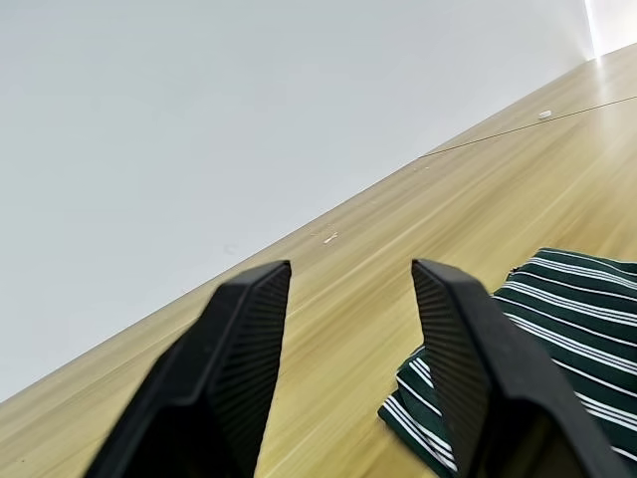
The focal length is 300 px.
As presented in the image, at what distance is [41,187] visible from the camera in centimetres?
44.6

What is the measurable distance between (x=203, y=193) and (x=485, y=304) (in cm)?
57.7

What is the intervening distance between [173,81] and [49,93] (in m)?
0.17

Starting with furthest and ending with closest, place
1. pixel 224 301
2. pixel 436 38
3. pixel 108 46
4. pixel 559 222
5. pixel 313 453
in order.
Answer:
pixel 436 38, pixel 108 46, pixel 559 222, pixel 313 453, pixel 224 301

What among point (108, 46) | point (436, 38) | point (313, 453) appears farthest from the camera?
point (436, 38)

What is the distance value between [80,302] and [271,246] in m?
0.34

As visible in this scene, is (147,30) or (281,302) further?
(147,30)

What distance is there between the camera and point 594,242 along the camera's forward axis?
268 mm

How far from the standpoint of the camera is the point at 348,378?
246 millimetres

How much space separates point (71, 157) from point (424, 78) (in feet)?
2.44

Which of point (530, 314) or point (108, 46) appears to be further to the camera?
point (108, 46)

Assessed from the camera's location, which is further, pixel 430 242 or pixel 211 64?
pixel 211 64

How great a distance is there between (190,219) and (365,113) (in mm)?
446

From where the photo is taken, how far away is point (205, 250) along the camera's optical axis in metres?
0.58

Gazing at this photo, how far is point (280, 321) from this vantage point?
8.8 centimetres

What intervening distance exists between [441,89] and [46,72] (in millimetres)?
791

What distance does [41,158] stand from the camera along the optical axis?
0.44 metres

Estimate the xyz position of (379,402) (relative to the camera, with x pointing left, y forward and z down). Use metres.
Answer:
(-0.038, 0.214, 0.105)

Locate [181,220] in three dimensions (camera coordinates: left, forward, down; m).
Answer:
(0.267, 0.555, -0.063)

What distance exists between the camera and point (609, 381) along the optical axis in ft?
0.53

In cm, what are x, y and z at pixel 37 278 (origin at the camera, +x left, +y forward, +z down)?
(45.1, 46.7, 3.7)

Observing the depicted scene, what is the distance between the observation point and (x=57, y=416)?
1.216 ft

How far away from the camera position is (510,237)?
32.6 centimetres
